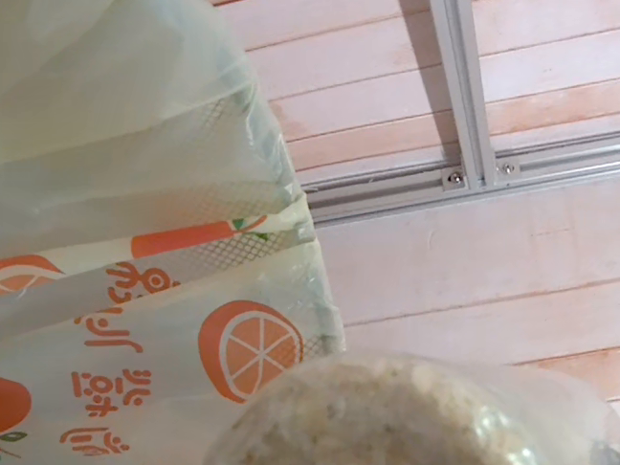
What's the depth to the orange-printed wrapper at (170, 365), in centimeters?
Roughly 34.4 cm from the viewpoint.

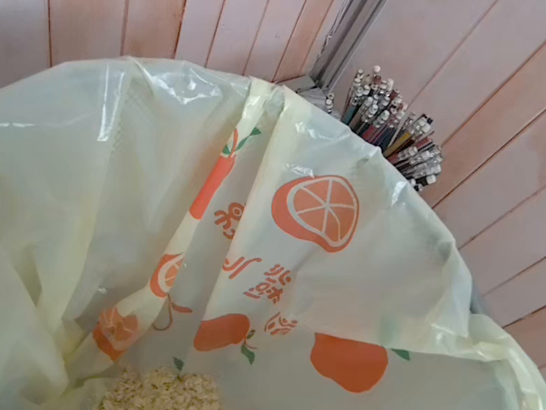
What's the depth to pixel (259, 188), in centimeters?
Roughly 26.9 cm from the viewpoint.

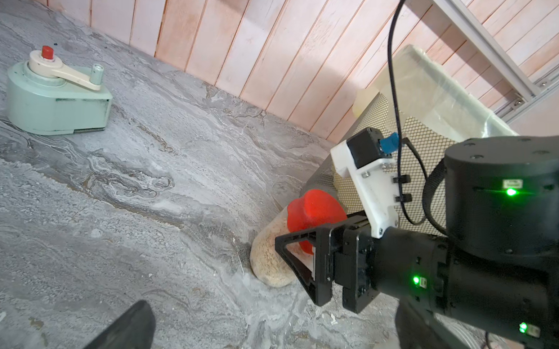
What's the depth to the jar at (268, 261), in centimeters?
Roughly 28.7 cm from the viewpoint.

